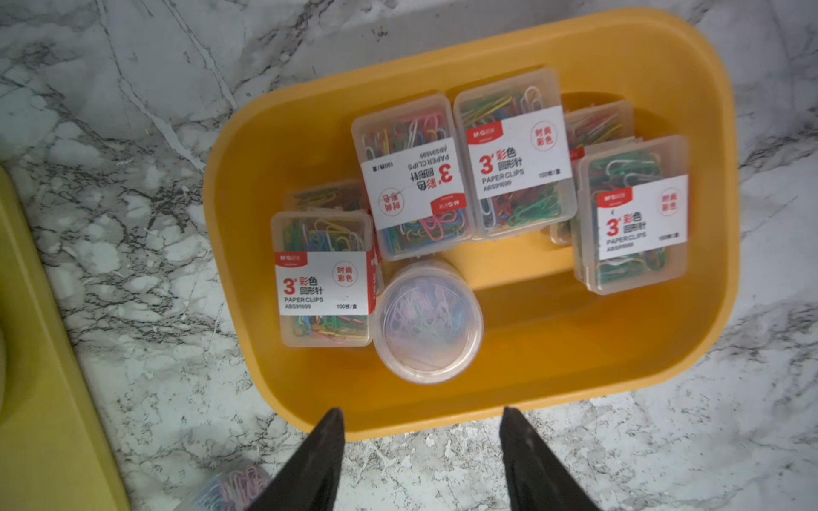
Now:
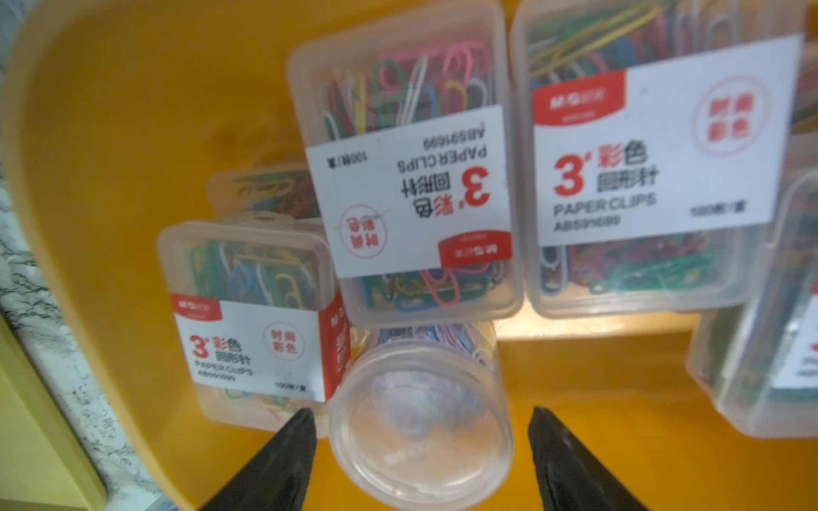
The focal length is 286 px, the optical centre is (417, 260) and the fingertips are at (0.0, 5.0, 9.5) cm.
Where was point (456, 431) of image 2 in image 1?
[448, 319]
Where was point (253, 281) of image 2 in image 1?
[324, 241]
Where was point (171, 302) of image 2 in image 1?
[275, 258]
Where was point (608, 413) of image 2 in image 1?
[545, 328]
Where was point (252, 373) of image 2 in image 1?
[322, 300]
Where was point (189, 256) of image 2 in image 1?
[283, 234]
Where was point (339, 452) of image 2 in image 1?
[380, 349]
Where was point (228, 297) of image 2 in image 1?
[311, 250]
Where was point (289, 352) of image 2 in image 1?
[348, 281]
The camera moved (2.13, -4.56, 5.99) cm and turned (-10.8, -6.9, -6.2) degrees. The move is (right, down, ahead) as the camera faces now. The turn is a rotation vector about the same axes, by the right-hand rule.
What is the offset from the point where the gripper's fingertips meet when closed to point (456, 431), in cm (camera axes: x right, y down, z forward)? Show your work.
In image 1: (448, 319)
Lens distortion: small
Corrected for the turn = (448, 319) rotated by (10.8, 6.9, 6.2) degrees = (479, 270)
Shift in y = 270 − 431 = -161 px
Pixels from centre = 270 − 260 = 10 px
Depth = (focal length × move down − pixels from centre × move ahead) / shift = (286 × (-4.56) − 10 × 5.99) / (-161) = (-1304.16 − 59.9) / (-161) = -1364.06 / (-161) = 8.5 cm
Right of the camera ≈ 1.1 cm
Down from the camera ≈ 4.7 cm
Offset = (right, down, depth) − fingertips = (1.1, 4.7, 8.5) − (0.0, 5.0, 9.5) = (1.1, -0.3, -1.0) cm
Is that point where the fingertips would close? yes
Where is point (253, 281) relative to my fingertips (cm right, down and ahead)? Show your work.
In image 1: (324, 241)
Lens distortion: small
Corrected for the turn = (324, 241) rotated by (10.8, 6.9, 6.2) degrees = (364, 179)
Shift in x = 364 − 253 = 111 px
Pixels from centre = 364 − 417 = -53 px
Depth = (focal length × move right − pixels from centre × move ahead) / shift = (286 × 2.13 − (-53) × 5.99) / 111 = (609.18 − (-317.47)) / 111 = 926.65 / 111 = 8.3 cm
Right of the camera = (x − centre x) × depth / focal length = (253 − 417) × 8.3 / 286 = -4.8 cm
Down from the camera = (y − centre y) × depth / focal length = (281 − 260) × 8.3 / 286 = 0.6 cm
Offset = (right, down, depth) − fingertips = (-4.8, 0.6, 8.3) − (0.0, 5.0, 9.5) = (-4.8, -4.4, -1.2) cm
Is that point where the fingertips would close? no
